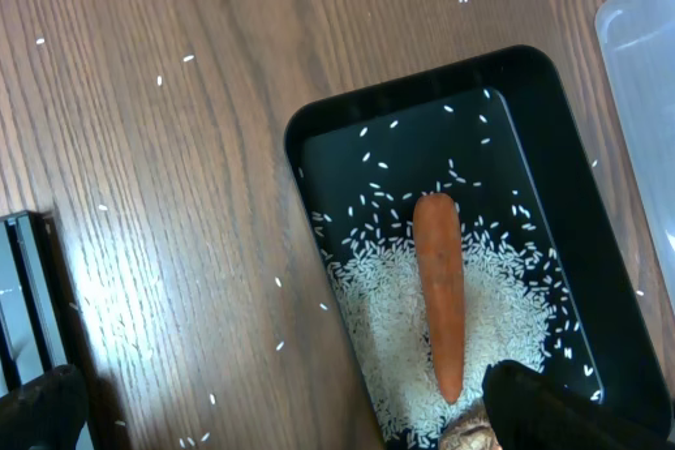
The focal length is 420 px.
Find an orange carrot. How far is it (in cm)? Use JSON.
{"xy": [439, 294], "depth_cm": 26.0}
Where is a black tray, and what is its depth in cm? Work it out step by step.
Location: (310, 144)
Opposite edges: (341, 316), (609, 225)
Apparent span = √((609 − 341)² + (316 − 225)²) = 283 px
Actual span ≈ 17.9 cm
Depth = focal length × actual span ÷ apparent span = 420 × 17.9 ÷ 283 = 26.6 cm
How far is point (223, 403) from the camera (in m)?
0.265
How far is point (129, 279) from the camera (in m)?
0.262
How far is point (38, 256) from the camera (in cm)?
23.9
